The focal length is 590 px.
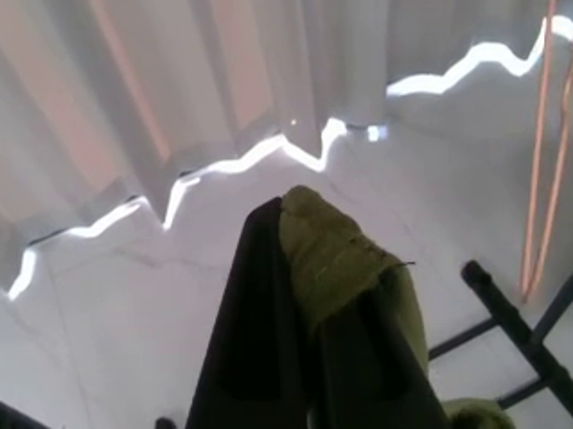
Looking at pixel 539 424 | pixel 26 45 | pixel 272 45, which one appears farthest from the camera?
pixel 272 45

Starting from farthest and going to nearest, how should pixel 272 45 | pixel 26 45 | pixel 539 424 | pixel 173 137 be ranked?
pixel 173 137 → pixel 272 45 → pixel 539 424 → pixel 26 45

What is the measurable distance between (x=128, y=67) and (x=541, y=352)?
961 millimetres

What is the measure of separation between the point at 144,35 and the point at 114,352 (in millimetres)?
667

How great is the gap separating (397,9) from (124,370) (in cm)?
97.5

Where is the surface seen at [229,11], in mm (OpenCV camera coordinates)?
(-111, -394, 1145)

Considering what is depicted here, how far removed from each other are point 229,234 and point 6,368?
1.922 ft

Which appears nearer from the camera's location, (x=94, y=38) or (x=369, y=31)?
(x=94, y=38)

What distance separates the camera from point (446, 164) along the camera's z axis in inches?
56.14

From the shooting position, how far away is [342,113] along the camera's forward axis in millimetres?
1466

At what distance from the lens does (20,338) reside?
4.223 ft

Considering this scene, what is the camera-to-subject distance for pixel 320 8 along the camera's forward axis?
1.19 meters

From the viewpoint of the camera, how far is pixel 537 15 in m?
1.50

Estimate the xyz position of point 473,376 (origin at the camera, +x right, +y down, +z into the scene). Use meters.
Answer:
(0.360, 0.313, 1.151)

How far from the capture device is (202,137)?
1379mm

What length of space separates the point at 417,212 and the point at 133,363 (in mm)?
716

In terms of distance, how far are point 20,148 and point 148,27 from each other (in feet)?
1.17

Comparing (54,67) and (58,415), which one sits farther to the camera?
(58,415)

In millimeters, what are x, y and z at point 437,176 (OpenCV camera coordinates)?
(353, -88, 1409)

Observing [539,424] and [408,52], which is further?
[408,52]

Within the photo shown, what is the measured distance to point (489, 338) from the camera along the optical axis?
1.19 metres

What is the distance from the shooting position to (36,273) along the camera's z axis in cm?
137.2

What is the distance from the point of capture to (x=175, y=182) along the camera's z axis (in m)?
1.44
